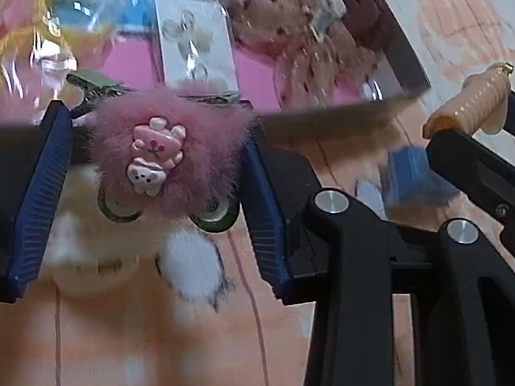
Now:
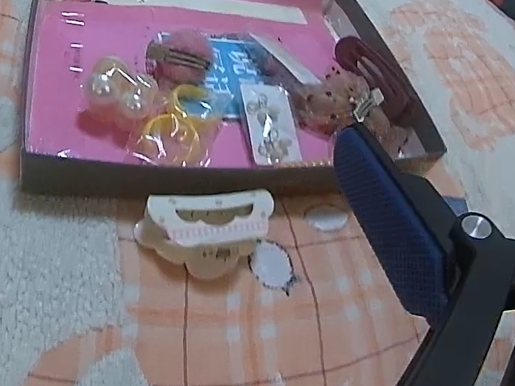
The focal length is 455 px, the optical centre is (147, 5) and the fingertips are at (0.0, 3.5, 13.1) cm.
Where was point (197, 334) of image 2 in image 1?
[77, 379]
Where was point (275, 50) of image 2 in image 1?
out of view
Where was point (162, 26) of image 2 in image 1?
out of view
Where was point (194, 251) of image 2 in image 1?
[59, 265]
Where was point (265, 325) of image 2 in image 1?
[184, 358]
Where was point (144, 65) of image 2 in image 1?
out of view
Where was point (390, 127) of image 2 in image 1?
[355, 48]
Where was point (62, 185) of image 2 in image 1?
out of view
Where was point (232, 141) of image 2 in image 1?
[135, 67]
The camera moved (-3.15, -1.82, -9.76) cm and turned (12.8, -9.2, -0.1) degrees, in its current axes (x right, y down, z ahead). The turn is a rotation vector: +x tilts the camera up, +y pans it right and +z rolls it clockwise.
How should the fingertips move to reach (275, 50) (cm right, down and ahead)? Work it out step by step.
Match in image 1: out of view, so can't triangulate
Depth ~ 34.7 cm
Right of the camera ~ 10.1 cm
Down from the camera ~ 3.5 cm
Offset = (right, down, depth) - fingertips = (10.1, 3.5, 34.7) - (0.0, 3.5, 13.1) = (10.1, 0.0, 21.6) cm
Between the fingers? no
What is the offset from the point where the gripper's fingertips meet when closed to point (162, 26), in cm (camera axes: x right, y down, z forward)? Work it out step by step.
Match in image 1: out of view, so can't triangulate
Depth ~ 37.3 cm
Right of the camera = (x - centre x) * depth / focal length = (162 - 147) * 37.3 / 455 = 1.2 cm
Down from the camera = (y - centre y) * depth / focal length = (26 - 5) * 37.3 / 455 = 1.7 cm
Offset = (right, down, depth) - fingertips = (1.2, 1.7, 37.3) - (0.0, 3.5, 13.1) = (1.2, -1.8, 24.2) cm
Between the fingers? no
